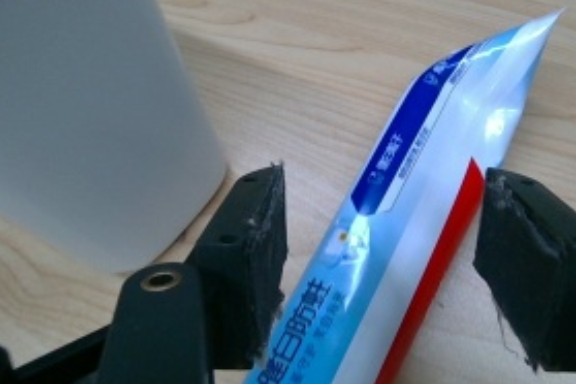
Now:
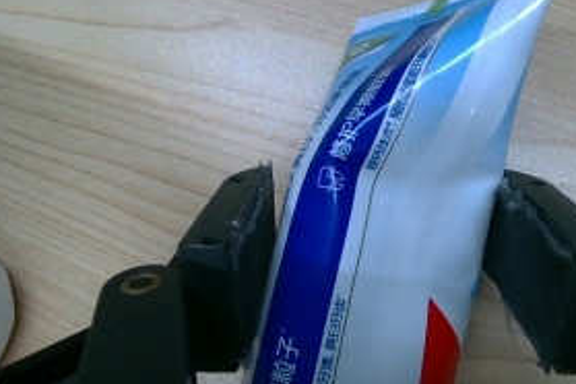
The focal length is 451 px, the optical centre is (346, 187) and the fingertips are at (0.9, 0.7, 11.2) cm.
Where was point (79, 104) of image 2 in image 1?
[271, 80]
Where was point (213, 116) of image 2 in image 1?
[349, 91]
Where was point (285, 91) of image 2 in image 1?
[392, 83]
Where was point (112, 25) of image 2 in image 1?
[294, 46]
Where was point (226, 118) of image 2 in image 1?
[356, 92]
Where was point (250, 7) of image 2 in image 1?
[374, 43]
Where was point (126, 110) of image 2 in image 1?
[298, 85]
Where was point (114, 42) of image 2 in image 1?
[294, 54]
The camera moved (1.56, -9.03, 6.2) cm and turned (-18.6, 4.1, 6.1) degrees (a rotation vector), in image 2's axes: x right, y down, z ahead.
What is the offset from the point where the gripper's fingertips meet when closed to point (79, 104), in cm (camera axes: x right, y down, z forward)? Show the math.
Same point in image 1: (271, 80)
Lens distortion: small
Corrected for the turn = (271, 80) rotated by (18.6, -4.1, -6.1) degrees = (202, -85)
Parallax in y = -85 - 104 = -189 px
Pixels from centre = -85 - 187 = -272 px
Depth = (focal length × move down - pixels from centre × move ahead) / parallax = (451 × (-9.03) - (-272) × 6.2) / (-189) = (-4072.53 - (-1686.4)) / (-189) = -2386.13 / (-189) = 12.6 cm
Right of the camera = (x - centre x) × depth / focal length = (79 - 346) × 12.6 / 451 = -7.5 cm
Down from the camera = (y - centre y) × depth / focal length = (104 - 187) × 12.6 / 451 = -2.3 cm
From the fingertips = (right, down, depth) - fingertips = (-7.5, -2.3, 12.6) - (0.9, 0.7, 11.2) = (-8.4, -3.0, 1.4) cm
Between the fingers? no
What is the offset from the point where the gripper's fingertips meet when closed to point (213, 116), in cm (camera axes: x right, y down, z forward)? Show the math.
Same point in image 1: (349, 91)
Lens distortion: small
Corrected for the turn = (349, 91) rotated by (18.6, -4.1, -6.1) degrees = (294, -78)
Parallax in y = -78 - 116 = -194 px
Pixels from centre = -78 - 187 = -265 px
Depth = (focal length × move down - pixels from centre × move ahead) / parallax = (451 × (-9.03) - (-265) × 6.2) / (-194) = (-4072.53 - (-1643)) / (-194) = -2429.53 / (-194) = 12.5 cm
Right of the camera = (x - centre x) × depth / focal length = (213 - 346) × 12.5 / 451 = -3.7 cm
Down from the camera = (y - centre y) × depth / focal length = (116 - 187) × 12.5 / 451 = -2.0 cm
From the fingertips = (right, down, depth) - fingertips = (-3.7, -2.0, 12.5) - (0.9, 0.7, 11.2) = (-4.6, -2.7, 1.3) cm
Between the fingers? no
